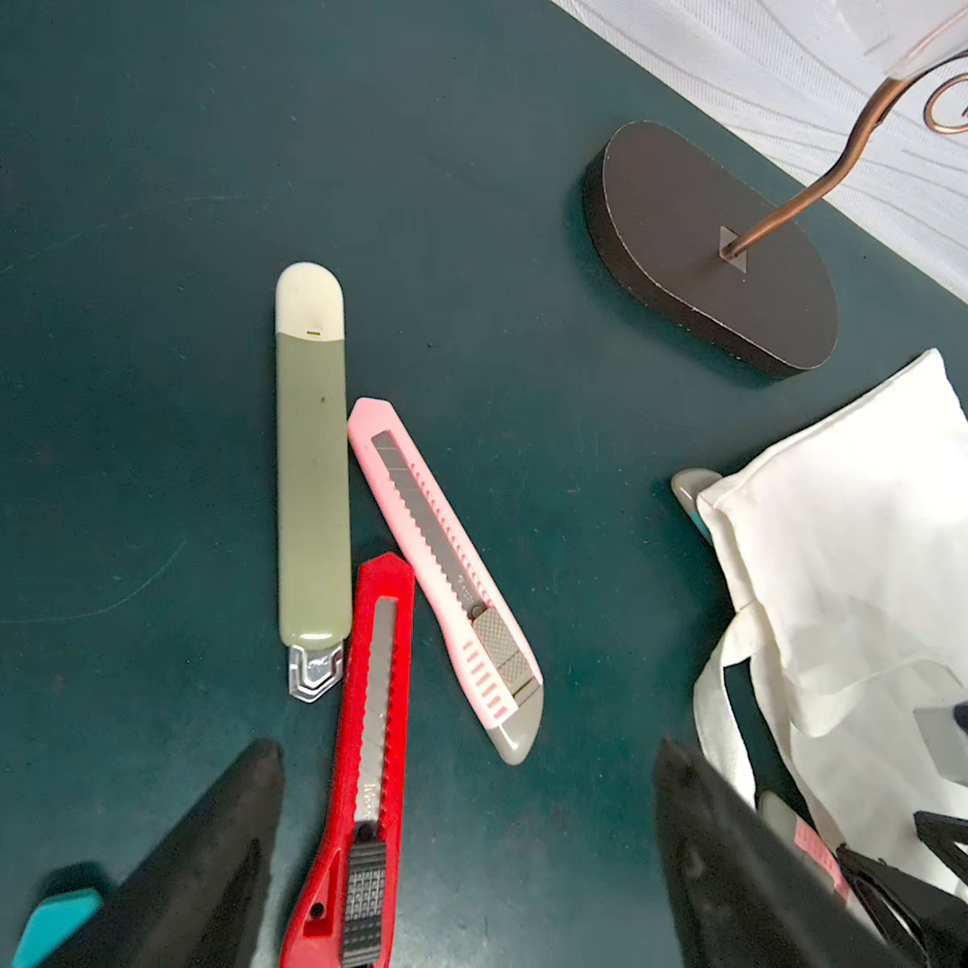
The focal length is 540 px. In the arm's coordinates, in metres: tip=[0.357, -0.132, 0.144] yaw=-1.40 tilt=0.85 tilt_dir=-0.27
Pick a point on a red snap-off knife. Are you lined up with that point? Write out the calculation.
Red snap-off knife: at (373, 729)
Where the gripper would land if lowered vertically: (319, 703)
Offset right in the image ≈ 0.020 m
Offset up in the image ≈ -0.008 m
Image right, in the arm's axes = (cos(yaw), sin(yaw)) = (cos(-1.40), sin(-1.40)) = (0.170, -0.985)
Image up, in the arm's axes = (-sin(yaw), cos(yaw)) = (0.985, 0.170)
Move = offset right × image right + offset up × image up = 0.020 × (0.170, -0.985) + (-0.008) × (0.985, 0.170) = (-0.004, -0.021) m
Target = tip + move = (0.357, -0.132) + (-0.004, -0.021) = (0.353, -0.153) m
Length of the move = √((-0.004)² + (-0.021)²) = 0.021 m
Lined up (within 0.02 m)? 0.021 ≥ 0.02, so no
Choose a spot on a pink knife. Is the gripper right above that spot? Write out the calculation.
Pink knife: at (441, 552)
Where the gripper would land if lowered vertically: (319, 703)
Offset right in the image ≈ 0.046 m
Offset up in the image ≈ 0.056 m
Image right, in the arm's axes = (cos(yaw), sin(yaw)) = (cos(-1.40), sin(-1.40)) = (0.170, -0.985)
Image up, in the arm's axes = (-sin(yaw), cos(yaw)) = (0.985, 0.170)
Move = offset right × image right + offset up × image up = 0.046 × (0.170, -0.985) + 0.056 × (0.985, 0.170) = (0.063, -0.036) m
Target = tip + move = (0.357, -0.132) + (0.063, -0.036) = (0.420, -0.168) m
Length of the move = √(0.063² + (-0.036)²) = 0.073 m
Lined up (within 0.02 m)? 0.073 ≥ 0.02, so no
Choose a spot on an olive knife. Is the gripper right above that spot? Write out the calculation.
Olive knife: at (313, 485)
Where the gripper would land if lowered vertically: (319, 703)
Offset right in the image ≈ -0.010 m
Offset up in the image ≈ 0.077 m
Image right, in the arm's axes = (cos(yaw), sin(yaw)) = (cos(-1.40), sin(-1.40)) = (0.170, -0.985)
Image up, in the arm's axes = (-sin(yaw), cos(yaw)) = (0.985, 0.170)
Move = offset right × image right + offset up × image up = -0.010 × (0.170, -0.985) + 0.077 × (0.985, 0.170) = (0.074, 0.023) m
Target = tip + move = (0.357, -0.132) + (0.074, 0.023) = (0.431, -0.109) m
Length of the move = √(0.074² + 0.023²) = 0.077 m
Lined up (within 0.02 m)? 0.077 ≥ 0.02, so no
